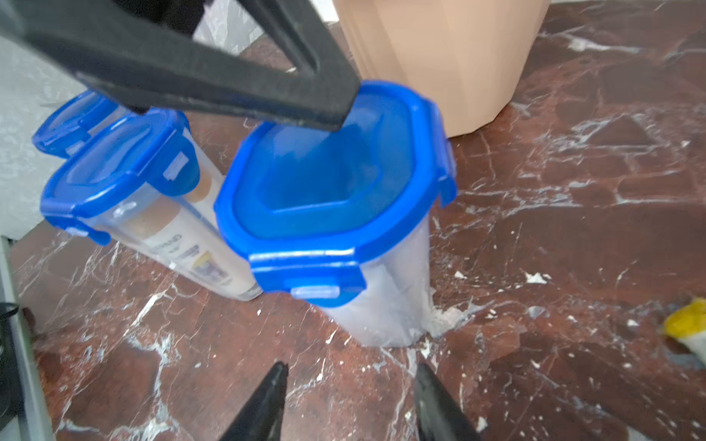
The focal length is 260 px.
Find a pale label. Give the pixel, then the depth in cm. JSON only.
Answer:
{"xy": [183, 248], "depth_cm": 18.3}

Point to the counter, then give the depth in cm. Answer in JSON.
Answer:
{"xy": [587, 233], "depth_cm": 19.7}

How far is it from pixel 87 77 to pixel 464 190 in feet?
0.823

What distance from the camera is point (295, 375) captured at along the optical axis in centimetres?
19.7

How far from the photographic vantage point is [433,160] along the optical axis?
0.258 ft

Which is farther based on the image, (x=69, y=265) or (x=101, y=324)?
(x=69, y=265)

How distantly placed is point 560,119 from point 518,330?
0.205 metres

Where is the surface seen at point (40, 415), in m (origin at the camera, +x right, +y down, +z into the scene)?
(-0.297, 0.173, 0.237)

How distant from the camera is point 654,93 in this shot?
9.80 inches

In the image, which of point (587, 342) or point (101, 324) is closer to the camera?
point (587, 342)

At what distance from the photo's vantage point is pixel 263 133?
0.113 meters

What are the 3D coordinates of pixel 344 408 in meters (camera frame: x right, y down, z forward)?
(-0.006, 0.121, 0.177)

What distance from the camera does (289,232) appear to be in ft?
0.260

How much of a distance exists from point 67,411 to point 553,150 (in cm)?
50.5

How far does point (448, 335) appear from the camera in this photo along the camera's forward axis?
184mm

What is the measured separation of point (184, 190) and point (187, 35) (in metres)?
0.088

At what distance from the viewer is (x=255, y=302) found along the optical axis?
24.2 centimetres

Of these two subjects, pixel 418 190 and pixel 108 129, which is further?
pixel 108 129

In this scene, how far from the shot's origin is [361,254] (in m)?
0.070
